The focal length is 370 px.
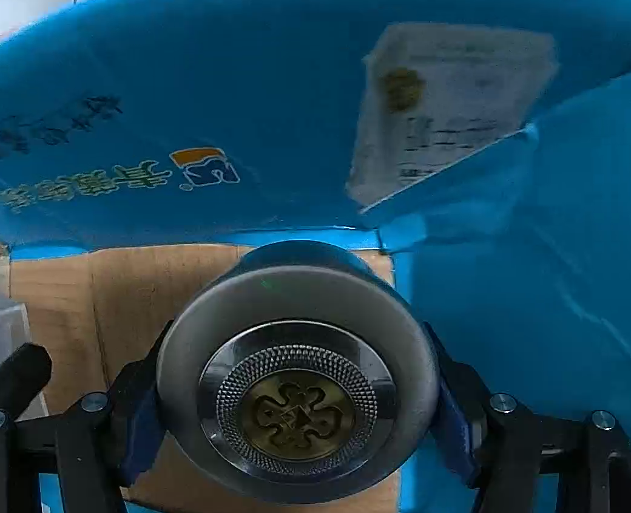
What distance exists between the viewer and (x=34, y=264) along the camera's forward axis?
15.4 centimetres

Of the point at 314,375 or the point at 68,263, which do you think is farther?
the point at 68,263

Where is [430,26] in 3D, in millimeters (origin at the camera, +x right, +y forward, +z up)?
(20, 53, 39)

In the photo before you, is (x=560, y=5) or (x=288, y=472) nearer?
(x=560, y=5)

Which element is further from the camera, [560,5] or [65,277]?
[65,277]

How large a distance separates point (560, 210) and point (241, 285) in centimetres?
7.9

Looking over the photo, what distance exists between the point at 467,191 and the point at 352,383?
0.067m

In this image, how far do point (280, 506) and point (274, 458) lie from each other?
9.9 cm

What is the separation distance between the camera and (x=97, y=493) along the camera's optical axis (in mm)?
44

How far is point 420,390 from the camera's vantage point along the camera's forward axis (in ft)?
0.251

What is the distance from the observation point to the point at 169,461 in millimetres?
152

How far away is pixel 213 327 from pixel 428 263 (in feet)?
0.270

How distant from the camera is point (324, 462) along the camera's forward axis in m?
0.077

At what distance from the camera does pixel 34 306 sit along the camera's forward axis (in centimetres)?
15.6

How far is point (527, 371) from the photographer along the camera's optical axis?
0.092 metres

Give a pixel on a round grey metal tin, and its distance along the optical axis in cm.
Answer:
[298,382], 7.7 cm

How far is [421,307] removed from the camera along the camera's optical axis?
13.5 centimetres

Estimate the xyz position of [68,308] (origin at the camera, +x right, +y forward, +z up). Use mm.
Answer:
(-121, 154, -28)
